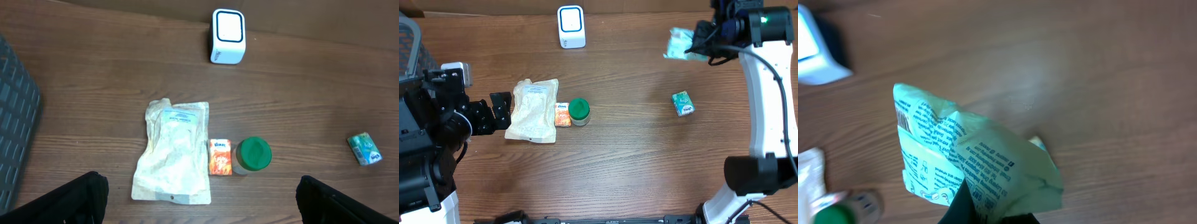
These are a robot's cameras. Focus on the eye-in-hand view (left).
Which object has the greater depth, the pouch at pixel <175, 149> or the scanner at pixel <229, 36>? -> scanner
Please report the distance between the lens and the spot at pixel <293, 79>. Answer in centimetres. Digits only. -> 60.2
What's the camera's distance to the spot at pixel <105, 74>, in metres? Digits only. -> 0.491
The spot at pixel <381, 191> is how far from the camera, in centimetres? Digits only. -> 51.1
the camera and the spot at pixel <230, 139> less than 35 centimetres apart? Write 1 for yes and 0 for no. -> 0
